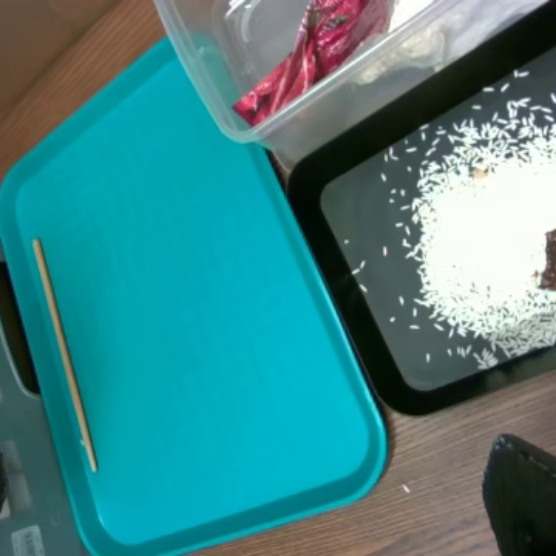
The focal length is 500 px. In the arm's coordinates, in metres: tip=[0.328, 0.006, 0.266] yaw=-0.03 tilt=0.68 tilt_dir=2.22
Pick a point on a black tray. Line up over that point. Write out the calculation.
Black tray: at (413, 391)
Going straight down, the gripper lands at: (429, 359)
Offset right in the image ≈ -0.011 m
Offset up in the image ≈ -0.022 m
Image right, in the arm's axes = (cos(yaw), sin(yaw)) = (cos(-0.03), sin(-0.03)) = (1.000, -0.030)
Image up, in the arm's axes = (-sin(yaw), cos(yaw)) = (0.030, 1.000)
Move = offset right × image right + offset up × image up = -0.011 × (1.000, -0.030) + (-0.022) × (0.030, 1.000) = (-0.012, -0.022) m
Target = tip + move = (0.328, 0.006) + (-0.012, -0.022) = (0.316, -0.016) m
Length of the move = √((-0.012)² + (-0.022)²) = 0.025 m
Already lined up (within 0.02 m)? 0.025 ≥ 0.02, so no
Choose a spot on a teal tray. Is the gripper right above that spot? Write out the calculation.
Teal tray: at (235, 417)
Going straight down, the gripper lands at: (429, 359)
Offset right in the image ≈ -0.148 m
Offset up in the image ≈ -0.052 m
Image right, in the arm's axes = (cos(yaw), sin(yaw)) = (cos(-0.03), sin(-0.03)) = (1.000, -0.030)
Image up, in the arm's axes = (-sin(yaw), cos(yaw)) = (0.030, 1.000)
Move = offset right × image right + offset up × image up = -0.148 × (1.000, -0.030) + (-0.052) × (0.030, 1.000) = (-0.150, -0.048) m
Target = tip + move = (0.328, 0.006) + (-0.150, -0.048) = (0.178, -0.042) m
Length of the move = √((-0.150)² + (-0.048)²) = 0.157 m
Lined up (within 0.02 m)? 0.157 ≥ 0.02, so no
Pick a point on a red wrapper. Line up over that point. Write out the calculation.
Red wrapper: at (325, 56)
Going straight down, the gripper lands at: (429, 359)
Offset right in the image ≈ -0.052 m
Offset up in the image ≈ 0.195 m
Image right, in the arm's axes = (cos(yaw), sin(yaw)) = (cos(-0.03), sin(-0.03)) = (1.000, -0.030)
Image up, in the arm's axes = (-sin(yaw), cos(yaw)) = (0.030, 1.000)
Move = offset right × image right + offset up × image up = -0.052 × (1.000, -0.030) + 0.195 × (0.030, 1.000) = (-0.046, 0.197) m
Target = tip + move = (0.328, 0.006) + (-0.046, 0.197) = (0.282, 0.203) m
Length of the move = √((-0.046)² + 0.197²) = 0.202 m
Already lined up (within 0.02 m)? 0.202 ≥ 0.02, so no
